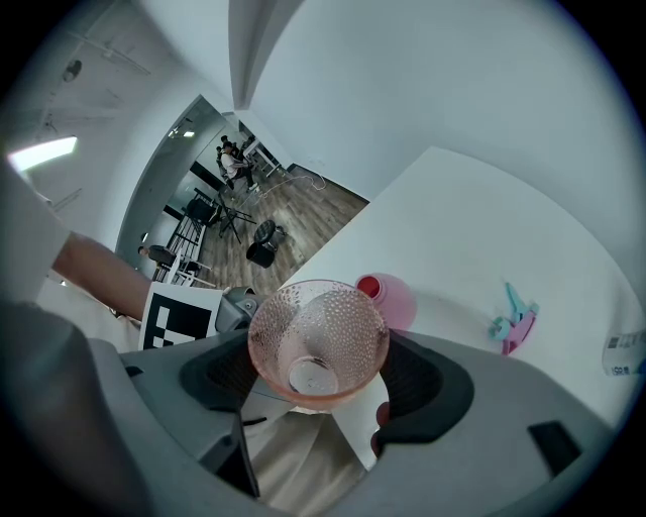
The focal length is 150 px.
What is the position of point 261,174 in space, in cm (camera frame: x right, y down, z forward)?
(-165.9, -232.5, 392.8)

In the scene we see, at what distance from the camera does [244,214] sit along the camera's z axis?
2962mm

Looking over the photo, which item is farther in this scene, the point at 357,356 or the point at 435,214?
the point at 435,214

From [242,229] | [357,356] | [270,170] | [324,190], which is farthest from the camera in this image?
[270,170]

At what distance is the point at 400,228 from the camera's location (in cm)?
29.6

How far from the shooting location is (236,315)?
112mm

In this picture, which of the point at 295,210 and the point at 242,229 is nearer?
the point at 295,210

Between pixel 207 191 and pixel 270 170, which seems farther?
pixel 207 191

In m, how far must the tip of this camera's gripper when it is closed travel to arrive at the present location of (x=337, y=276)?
0.228

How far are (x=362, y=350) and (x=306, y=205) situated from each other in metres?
2.057

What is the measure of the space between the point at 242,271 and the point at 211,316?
2.288 meters

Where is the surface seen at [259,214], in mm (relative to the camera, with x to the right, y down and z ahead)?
(-1114, -759, 2684)

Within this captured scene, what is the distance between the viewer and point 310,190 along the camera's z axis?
2.117 m

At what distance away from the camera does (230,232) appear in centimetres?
315.2

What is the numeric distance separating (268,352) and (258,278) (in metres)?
1.917

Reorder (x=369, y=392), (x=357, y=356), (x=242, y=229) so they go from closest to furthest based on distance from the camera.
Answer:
(x=357, y=356) → (x=369, y=392) → (x=242, y=229)

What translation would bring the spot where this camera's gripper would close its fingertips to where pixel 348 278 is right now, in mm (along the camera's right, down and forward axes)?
(67, -6, 208)

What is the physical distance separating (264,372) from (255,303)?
81 mm

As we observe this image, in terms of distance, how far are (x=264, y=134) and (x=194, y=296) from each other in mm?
3212

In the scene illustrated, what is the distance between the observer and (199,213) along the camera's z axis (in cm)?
296.0

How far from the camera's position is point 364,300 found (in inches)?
3.49

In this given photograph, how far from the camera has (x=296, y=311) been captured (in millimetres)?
96

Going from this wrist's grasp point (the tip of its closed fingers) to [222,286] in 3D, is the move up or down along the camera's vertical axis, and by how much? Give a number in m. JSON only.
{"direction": "down", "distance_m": 0.462}

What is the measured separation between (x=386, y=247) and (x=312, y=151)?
1.613 meters

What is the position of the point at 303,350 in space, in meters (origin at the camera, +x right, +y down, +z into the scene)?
(-0.011, 0.064, 0.093)

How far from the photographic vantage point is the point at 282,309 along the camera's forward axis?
9.4 cm

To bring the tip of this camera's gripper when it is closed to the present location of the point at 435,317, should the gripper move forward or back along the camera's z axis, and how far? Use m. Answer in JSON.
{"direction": "forward", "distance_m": 0.091}
